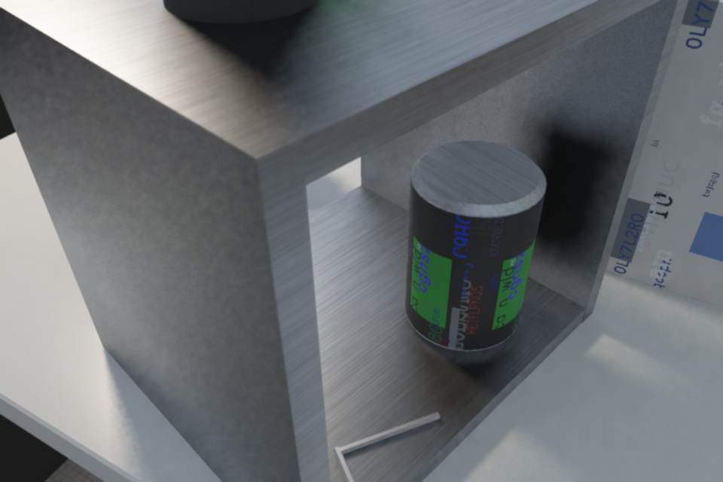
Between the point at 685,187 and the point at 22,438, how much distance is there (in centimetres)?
100.3

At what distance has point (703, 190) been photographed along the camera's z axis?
39.1 centimetres

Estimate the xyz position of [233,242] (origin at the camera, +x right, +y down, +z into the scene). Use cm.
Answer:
(-3.7, 0.1, 17.7)

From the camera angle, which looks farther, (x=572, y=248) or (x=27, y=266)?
(x=27, y=266)

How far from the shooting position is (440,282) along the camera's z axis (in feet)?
1.15

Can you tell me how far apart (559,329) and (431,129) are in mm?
161

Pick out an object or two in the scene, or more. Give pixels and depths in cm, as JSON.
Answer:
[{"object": "can", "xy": [471, 242], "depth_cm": 32.6}]

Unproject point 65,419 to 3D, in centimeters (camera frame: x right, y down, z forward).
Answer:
(-17.4, 10.5, 36.5)

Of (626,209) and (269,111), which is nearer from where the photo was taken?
(269,111)

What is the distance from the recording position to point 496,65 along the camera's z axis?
7.96 inches

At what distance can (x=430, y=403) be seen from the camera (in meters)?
0.35

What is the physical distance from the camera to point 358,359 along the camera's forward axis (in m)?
0.38

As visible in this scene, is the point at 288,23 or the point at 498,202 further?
the point at 498,202

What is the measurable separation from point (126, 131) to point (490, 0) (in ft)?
0.46

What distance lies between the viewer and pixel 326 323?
1.324ft

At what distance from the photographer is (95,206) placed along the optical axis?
266mm

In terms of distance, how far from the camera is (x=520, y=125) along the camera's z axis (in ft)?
1.25

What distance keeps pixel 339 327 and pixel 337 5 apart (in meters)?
0.22
